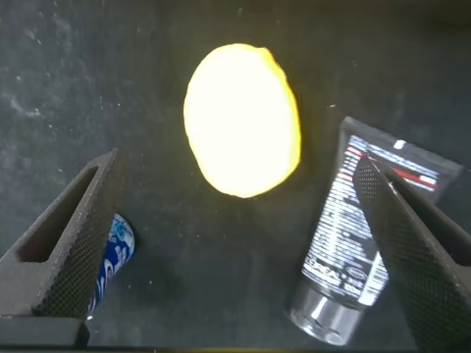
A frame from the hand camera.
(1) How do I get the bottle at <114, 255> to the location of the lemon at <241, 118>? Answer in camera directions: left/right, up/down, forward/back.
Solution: 7.8 cm right, 7.8 cm up and 5.7 cm back
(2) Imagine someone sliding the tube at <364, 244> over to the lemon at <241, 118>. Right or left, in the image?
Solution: Left
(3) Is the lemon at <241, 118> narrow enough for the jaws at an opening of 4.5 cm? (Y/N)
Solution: N
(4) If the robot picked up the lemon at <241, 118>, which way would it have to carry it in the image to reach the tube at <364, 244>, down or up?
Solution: Down
